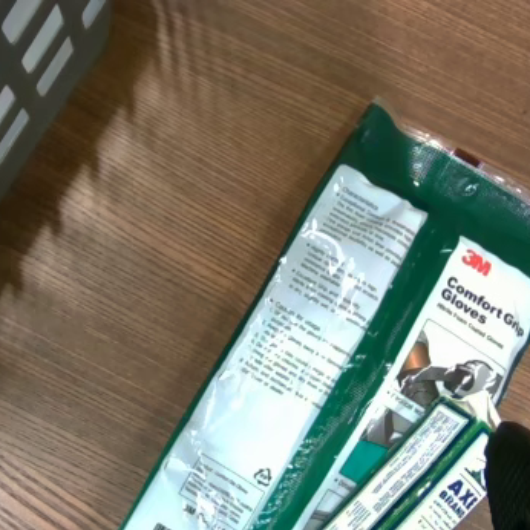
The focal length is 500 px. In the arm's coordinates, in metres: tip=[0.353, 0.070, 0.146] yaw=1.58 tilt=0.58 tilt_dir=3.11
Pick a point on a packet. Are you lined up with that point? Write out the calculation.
Packet: pixel (287, 405)
Where the gripper would land: (222, 384)
Error right in the picture ≈ 0.031 m
Error up in the picture ≈ -0.009 m
Picture right, in the arm's axes = (cos(yaw), sin(yaw)) = (cos(1.58), sin(1.58)) = (-0.009, 1.000)
Picture up, in the arm's axes = (-sin(yaw), cos(yaw)) = (-1.000, -0.009)
Move = error right × picture right + error up × picture up = 0.031 × (-0.009, 1.000) + (-0.009) × (-1.000, -0.009) = (0.009, 0.031) m
Target = tip + move = (0.353, 0.070) + (0.009, 0.031) = (0.362, 0.101) m
Length of the move = √(0.009² + 0.031²) = 0.032 m
Lined up (within 0.02 m)? 0.032 ≥ 0.02, so no
